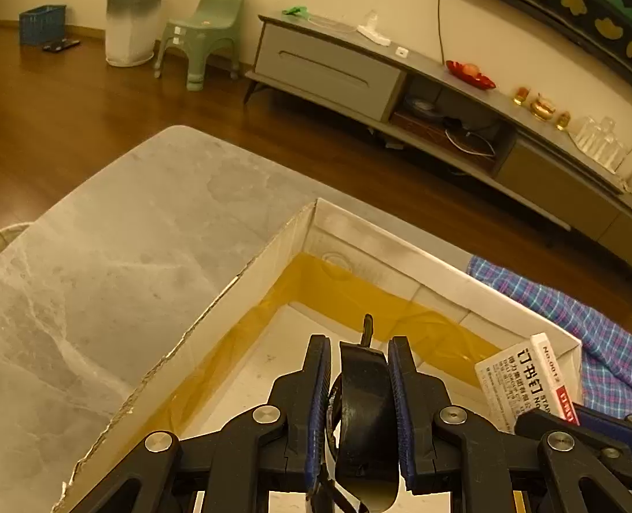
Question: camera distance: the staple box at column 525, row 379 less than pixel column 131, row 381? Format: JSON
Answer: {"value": true}

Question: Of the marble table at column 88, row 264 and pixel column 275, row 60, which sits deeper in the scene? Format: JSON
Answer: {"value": "pixel column 275, row 60"}

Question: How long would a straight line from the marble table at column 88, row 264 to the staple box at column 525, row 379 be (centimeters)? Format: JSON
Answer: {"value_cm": 35.4}

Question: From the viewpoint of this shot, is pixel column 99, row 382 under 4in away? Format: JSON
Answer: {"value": false}

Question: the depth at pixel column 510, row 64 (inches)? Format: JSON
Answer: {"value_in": 48.6}

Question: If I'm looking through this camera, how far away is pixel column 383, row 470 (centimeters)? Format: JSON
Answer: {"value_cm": 8.3}

